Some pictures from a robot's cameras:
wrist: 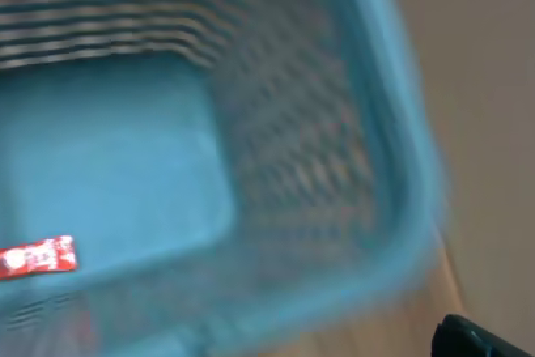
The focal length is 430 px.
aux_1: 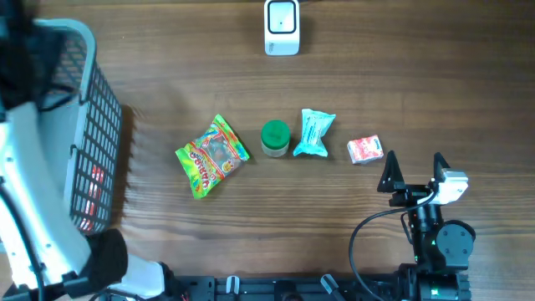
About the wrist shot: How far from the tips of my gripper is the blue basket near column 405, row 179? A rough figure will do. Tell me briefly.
Looks like 9 inches.
